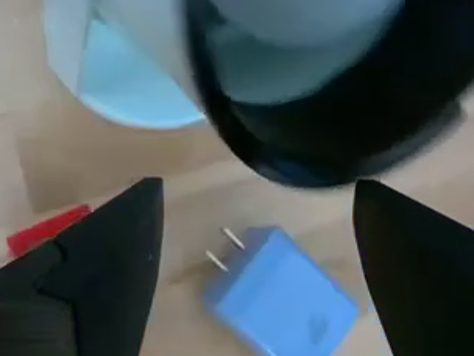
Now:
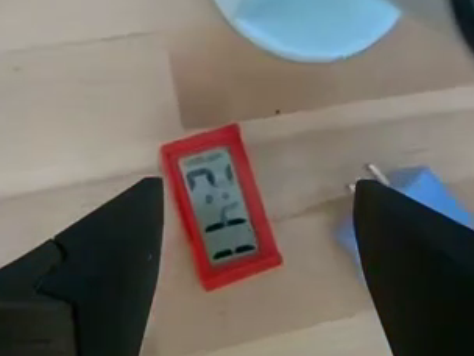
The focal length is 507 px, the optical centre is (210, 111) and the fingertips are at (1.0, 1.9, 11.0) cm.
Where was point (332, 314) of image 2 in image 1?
out of view
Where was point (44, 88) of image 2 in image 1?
out of view
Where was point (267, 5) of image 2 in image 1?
[111, 80]
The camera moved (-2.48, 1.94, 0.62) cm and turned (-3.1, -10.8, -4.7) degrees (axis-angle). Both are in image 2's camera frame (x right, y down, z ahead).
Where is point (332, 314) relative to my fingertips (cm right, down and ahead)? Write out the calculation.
Same point in image 1: out of view, so can't triangulate
Depth: about 22.8 cm
Right of the camera = (x - centre x) * depth / focal length = (332 - 210) * 22.8 / 507 = 5.5 cm
Down from the camera = (y - centre y) * depth / focal length = (314 - 111) * 22.8 / 507 = 9.1 cm
Offset = (right, down, depth) - fingertips = (5.5, 9.1, 22.8) - (1.0, 1.9, 11.0) = (4.5, 7.2, 11.8) cm
If I closed now, would that point be between the fingertips? no
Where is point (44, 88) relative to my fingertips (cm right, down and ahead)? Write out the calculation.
Same point in image 1: out of view, so can't triangulate
Depth: about 22.4 cm
Right of the camera = (x - centre x) * depth / focal length = (44 - 210) * 22.4 / 507 = -7.3 cm
Down from the camera = (y - centre y) * depth / focal length = (88 - 111) * 22.4 / 507 = -1.0 cm
Offset = (right, down, depth) - fingertips = (-7.3, -1.0, 22.4) - (1.0, 1.9, 11.0) = (-8.3, -2.9, 11.4) cm
If I closed now, would that point be between the fingertips? no
